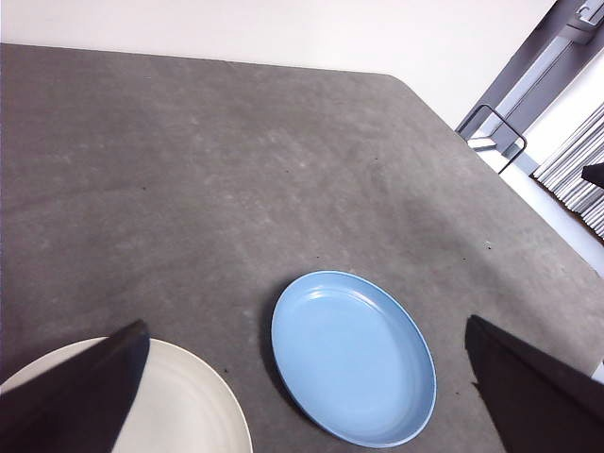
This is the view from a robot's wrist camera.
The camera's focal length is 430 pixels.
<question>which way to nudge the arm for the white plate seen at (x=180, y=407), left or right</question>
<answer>Left!</answer>
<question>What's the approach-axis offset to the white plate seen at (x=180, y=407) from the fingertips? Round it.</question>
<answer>0.18 m forward.</answer>
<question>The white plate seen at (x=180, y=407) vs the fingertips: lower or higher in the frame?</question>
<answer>Lower.</answer>
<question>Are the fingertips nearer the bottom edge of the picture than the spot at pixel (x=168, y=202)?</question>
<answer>Yes.</answer>
